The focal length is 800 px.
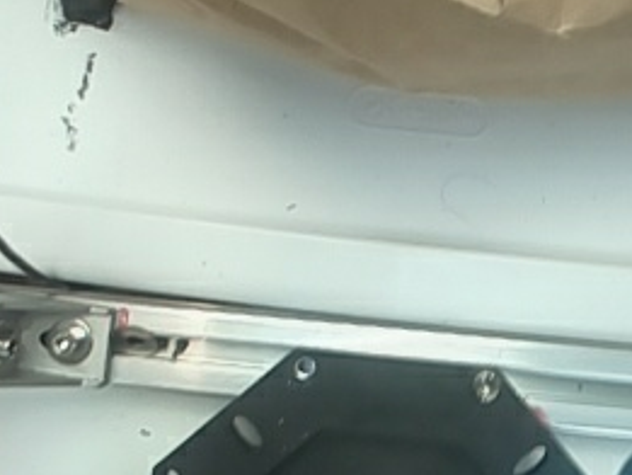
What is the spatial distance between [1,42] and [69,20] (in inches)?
1.04

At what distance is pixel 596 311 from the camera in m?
0.277

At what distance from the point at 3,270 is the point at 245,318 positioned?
0.291ft

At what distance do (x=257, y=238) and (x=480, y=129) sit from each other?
0.283ft

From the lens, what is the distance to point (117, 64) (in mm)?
282

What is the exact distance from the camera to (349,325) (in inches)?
10.95

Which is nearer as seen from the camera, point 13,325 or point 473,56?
point 473,56

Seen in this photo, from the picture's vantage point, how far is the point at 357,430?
257mm

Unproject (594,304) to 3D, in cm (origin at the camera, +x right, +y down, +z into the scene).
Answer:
(9.6, 2.3, 27.7)

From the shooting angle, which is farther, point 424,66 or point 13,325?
point 13,325

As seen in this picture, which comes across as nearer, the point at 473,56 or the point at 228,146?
the point at 473,56

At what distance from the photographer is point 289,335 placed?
27.7cm

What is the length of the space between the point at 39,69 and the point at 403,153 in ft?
0.437

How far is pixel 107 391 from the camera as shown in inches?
11.66

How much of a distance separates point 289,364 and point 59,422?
3.88 inches

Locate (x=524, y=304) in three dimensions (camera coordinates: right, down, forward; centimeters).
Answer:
(7.2, 2.3, 27.8)

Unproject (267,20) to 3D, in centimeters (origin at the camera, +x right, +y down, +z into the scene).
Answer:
(-1.3, -5.9, 21.6)

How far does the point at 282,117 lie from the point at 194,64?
0.120 ft

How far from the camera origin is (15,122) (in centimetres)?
28.1

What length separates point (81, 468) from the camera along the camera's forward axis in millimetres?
299

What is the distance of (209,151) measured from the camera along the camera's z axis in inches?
11.06
